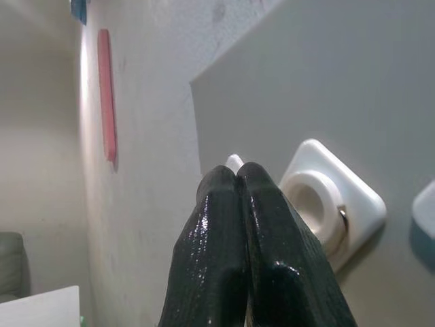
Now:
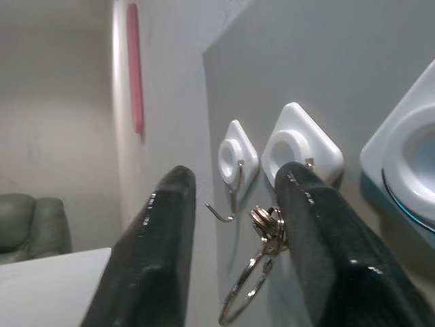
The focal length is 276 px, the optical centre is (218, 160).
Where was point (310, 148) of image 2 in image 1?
[341, 194]
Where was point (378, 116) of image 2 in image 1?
[434, 162]
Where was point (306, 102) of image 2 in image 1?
[327, 141]
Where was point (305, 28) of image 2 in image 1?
[324, 60]
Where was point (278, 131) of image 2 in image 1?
[296, 172]
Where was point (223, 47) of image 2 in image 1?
[217, 76]
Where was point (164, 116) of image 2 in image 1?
[142, 145]
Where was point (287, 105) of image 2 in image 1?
[304, 142]
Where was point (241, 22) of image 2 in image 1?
[239, 50]
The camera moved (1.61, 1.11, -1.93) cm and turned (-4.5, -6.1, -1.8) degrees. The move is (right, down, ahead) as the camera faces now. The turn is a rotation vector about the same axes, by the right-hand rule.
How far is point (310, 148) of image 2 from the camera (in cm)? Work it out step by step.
Same point in image 1: (341, 194)
Lens distortion: small
Without the rotation = (341, 194) rotated by (4.5, 6.1, 1.8) degrees = (376, 178)
Shift in x = 376 - 310 = 66 px
Pixels from centre = 376 - 218 = 158 px
Depth = (focal length * move right - pixels from centre * move ahead) / shift = (276 * 1.61 - 158 * (-1.93)) / 66 = (444.36 - (-304.94)) / 66 = 749.3 / 66 = 11.4 cm
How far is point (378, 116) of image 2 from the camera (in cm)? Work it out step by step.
Same point in image 1: (434, 162)
Lens distortion: small
Without the rotation = (434, 162) rotated by (4.5, 6.1, 1.8) degrees = (486, 147)
Shift in x = 486 - 378 = 108 px
Pixels from centre = 486 - 218 = 268 px
Depth = (focal length * move right - pixels from centre * move ahead) / shift = (276 * 1.61 - 268 * (-1.93)) / 108 = (444.36 - (-517.24)) / 108 = 961.6 / 108 = 8.9 cm
